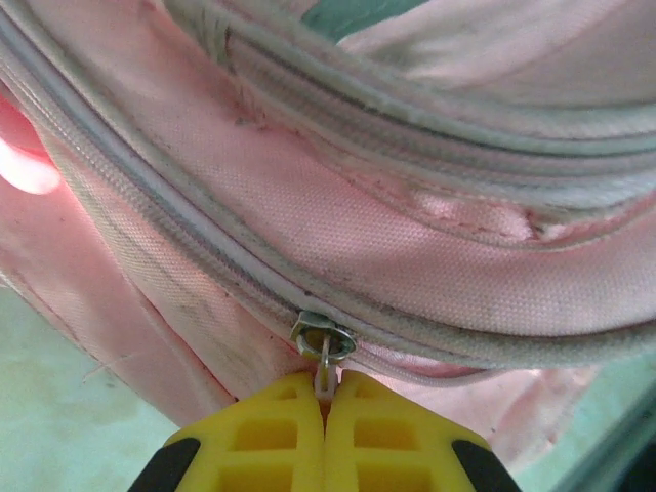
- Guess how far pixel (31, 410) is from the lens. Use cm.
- 16.7 centimetres
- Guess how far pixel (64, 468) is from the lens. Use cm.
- 16.8 centimetres
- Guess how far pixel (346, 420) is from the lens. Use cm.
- 7.0 centimetres
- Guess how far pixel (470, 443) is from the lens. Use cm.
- 6.3 centimetres
